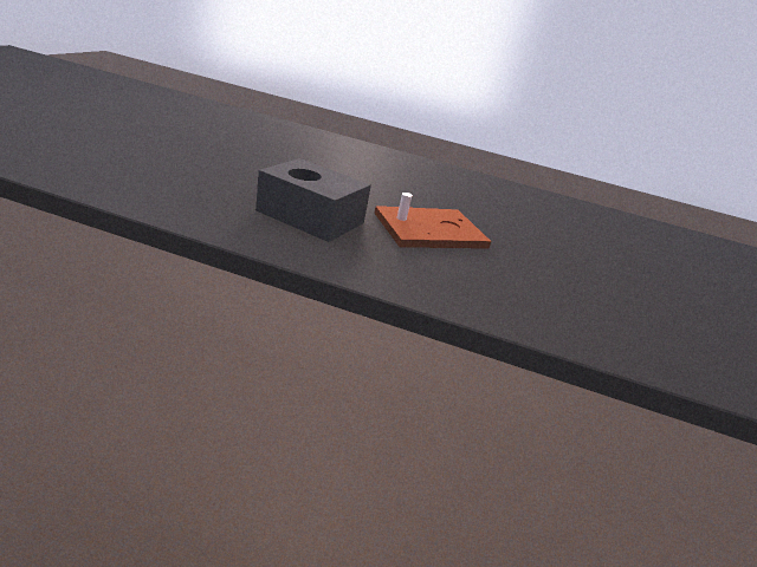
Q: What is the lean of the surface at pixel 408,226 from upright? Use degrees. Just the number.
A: 89
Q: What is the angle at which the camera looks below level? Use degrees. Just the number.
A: 30
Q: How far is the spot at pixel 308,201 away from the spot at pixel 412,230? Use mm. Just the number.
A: 155
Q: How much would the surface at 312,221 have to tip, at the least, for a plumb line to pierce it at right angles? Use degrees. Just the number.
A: 90
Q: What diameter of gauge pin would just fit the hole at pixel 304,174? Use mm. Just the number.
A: 46
